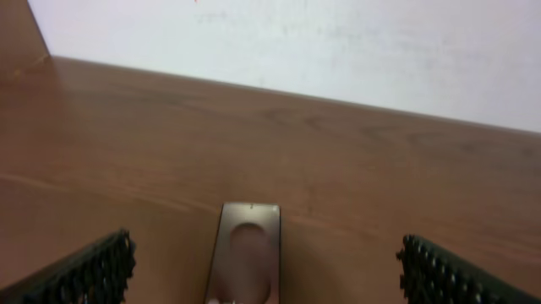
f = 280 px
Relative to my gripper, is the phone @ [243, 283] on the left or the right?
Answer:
Left.
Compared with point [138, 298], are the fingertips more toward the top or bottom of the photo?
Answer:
Top.
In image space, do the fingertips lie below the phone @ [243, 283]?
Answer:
No.
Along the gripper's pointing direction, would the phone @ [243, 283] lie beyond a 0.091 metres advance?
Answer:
Yes.
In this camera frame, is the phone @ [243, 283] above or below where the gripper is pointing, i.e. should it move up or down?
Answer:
Down.
